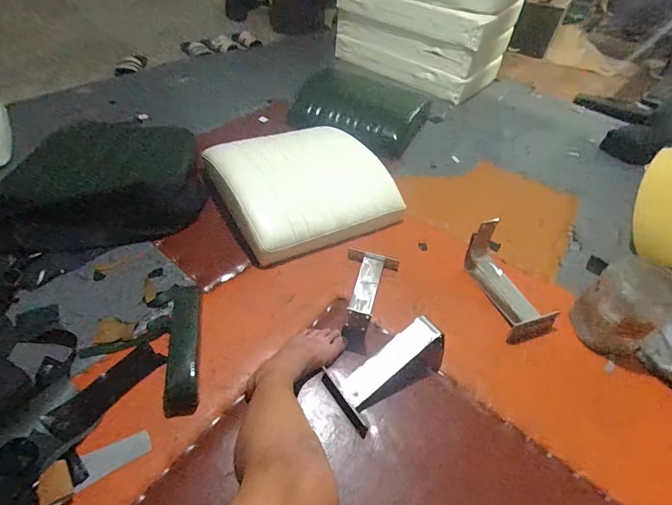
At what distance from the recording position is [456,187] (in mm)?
1287

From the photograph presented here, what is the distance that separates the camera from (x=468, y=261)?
1.078m

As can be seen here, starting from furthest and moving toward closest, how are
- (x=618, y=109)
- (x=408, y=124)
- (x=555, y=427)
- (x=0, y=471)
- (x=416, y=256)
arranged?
(x=618, y=109)
(x=408, y=124)
(x=416, y=256)
(x=555, y=427)
(x=0, y=471)

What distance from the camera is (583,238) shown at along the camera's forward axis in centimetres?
136.6

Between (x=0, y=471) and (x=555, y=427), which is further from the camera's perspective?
(x=555, y=427)

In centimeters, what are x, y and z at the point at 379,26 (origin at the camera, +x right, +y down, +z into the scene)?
(24.4, -126.4, 212.9)

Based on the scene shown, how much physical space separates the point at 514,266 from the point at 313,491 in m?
0.963

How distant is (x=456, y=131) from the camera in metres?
1.724

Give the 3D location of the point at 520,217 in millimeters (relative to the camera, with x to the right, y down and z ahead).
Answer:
(563, -107, 1160)

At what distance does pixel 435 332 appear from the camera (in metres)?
0.828

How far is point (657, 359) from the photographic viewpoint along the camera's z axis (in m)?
0.895

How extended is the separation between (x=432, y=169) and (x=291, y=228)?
703 millimetres

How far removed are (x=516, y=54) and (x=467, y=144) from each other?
3.997ft

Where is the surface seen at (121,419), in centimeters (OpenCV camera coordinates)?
(-40.7, 31.7, 72.1)

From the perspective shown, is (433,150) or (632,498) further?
(433,150)

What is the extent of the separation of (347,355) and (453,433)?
10.46 inches

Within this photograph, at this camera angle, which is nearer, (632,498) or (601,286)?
(632,498)

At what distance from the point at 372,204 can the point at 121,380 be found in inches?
30.96

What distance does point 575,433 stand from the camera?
2.618 ft

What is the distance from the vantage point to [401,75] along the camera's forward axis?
2170 millimetres

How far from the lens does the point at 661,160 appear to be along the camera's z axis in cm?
114.5

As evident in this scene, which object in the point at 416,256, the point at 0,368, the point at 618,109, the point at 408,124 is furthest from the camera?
the point at 618,109

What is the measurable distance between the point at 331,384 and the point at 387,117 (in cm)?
108.4
